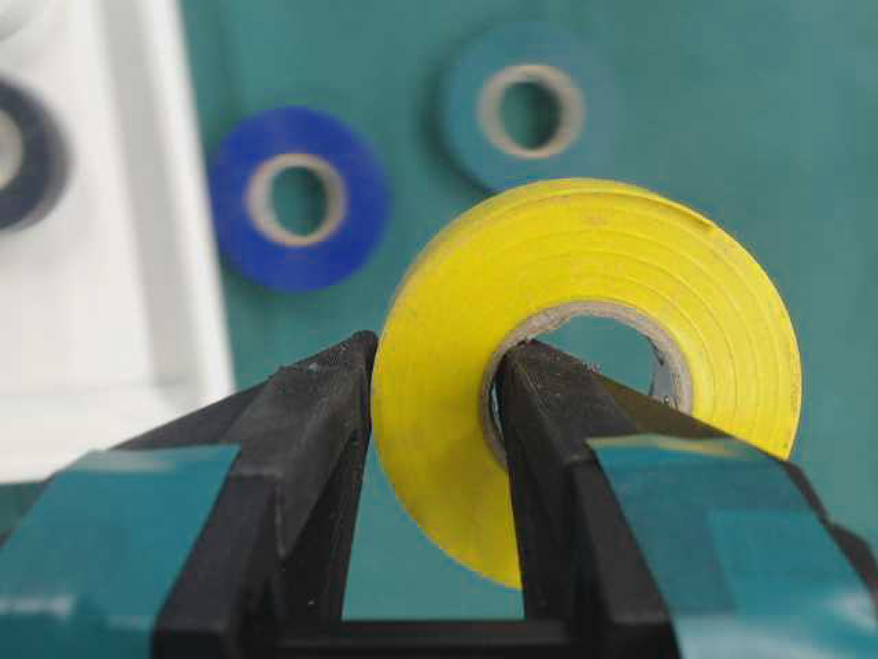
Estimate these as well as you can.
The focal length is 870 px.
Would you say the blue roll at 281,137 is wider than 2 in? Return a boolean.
True

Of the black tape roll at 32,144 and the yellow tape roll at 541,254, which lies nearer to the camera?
yellow tape roll

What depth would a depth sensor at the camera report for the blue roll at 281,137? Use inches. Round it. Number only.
14

